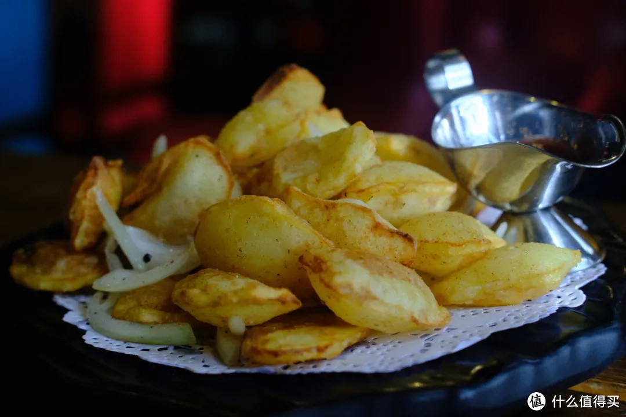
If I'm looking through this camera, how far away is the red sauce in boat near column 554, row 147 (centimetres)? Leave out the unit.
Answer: 45.9
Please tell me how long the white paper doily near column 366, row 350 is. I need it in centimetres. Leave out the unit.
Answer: 16.8
